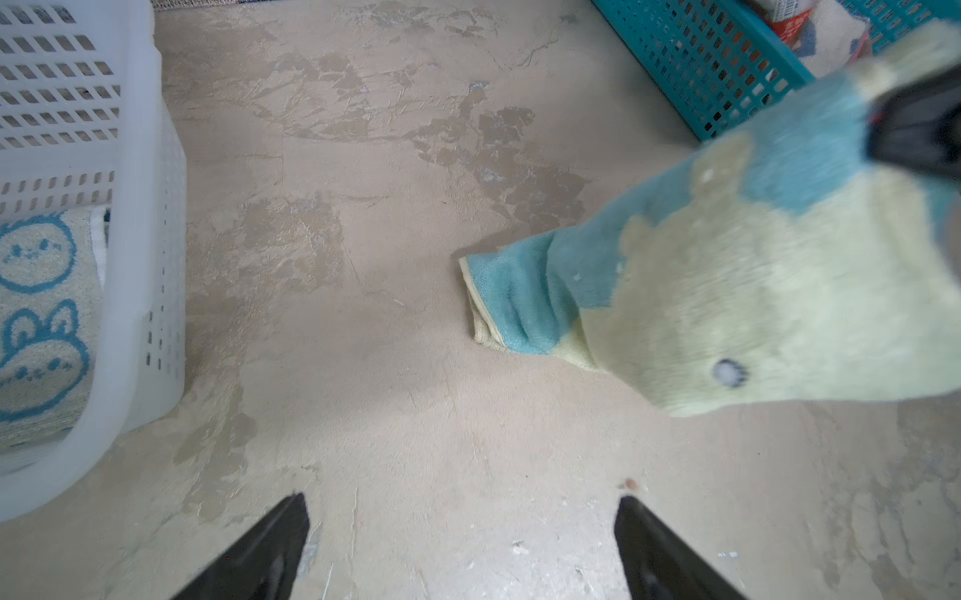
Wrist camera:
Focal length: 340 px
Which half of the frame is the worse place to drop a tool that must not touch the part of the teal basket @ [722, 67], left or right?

Right

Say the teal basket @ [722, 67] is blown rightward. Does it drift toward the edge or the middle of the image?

The edge

